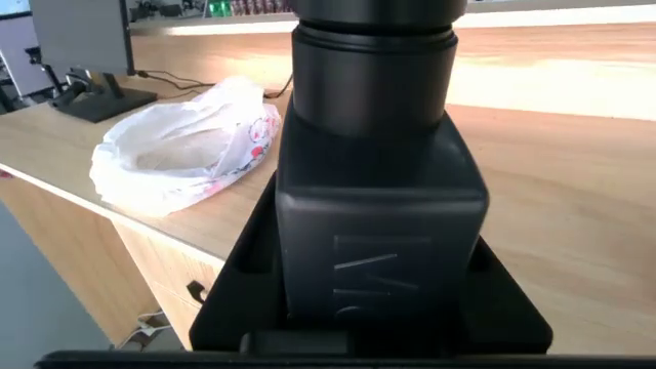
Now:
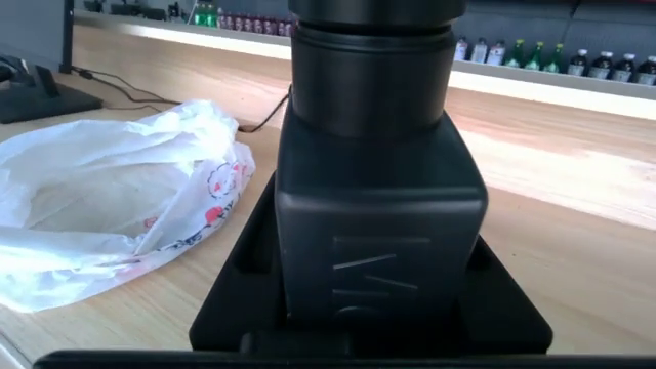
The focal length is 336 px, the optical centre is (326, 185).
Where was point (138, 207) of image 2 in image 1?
[204, 158]
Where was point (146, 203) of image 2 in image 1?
[208, 155]
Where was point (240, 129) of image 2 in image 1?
[266, 96]
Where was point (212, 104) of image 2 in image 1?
[241, 79]
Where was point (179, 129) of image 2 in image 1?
[221, 102]
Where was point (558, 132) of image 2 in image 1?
[519, 50]
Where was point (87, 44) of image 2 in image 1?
[138, 50]
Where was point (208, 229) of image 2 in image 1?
[254, 161]
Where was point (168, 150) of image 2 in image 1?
[215, 119]
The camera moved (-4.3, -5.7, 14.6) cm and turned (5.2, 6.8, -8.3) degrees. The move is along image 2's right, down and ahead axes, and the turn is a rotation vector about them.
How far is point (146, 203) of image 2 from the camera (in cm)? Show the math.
Match in image 1: (208, 155)
Lens distortion: small
Without the rotation = (208, 155) rotated by (-5.2, -6.8, 8.3) degrees = (166, 164)
Disparity in y = 164 - 203 = -39 px
Pixels from centre = 164 - 185 = -21 px
Depth = (focal length × move down - pixels from centre × move ahead) / disparity = (336 × (-5.7) - (-21) × 14.6) / (-39) = (-1915.2 - (-306.6)) / (-39) = -1608.6 / (-39) = 41.2 cm
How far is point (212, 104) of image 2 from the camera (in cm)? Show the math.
Match in image 1: (241, 79)
Lens distortion: small
Without the rotation = (241, 79) rotated by (-5.2, -6.8, 8.3) degrees = (214, 95)
Disparity in y = 95 - 104 = -9 px, too small to triangulate
Estimated depth ≈ 48.5 cm
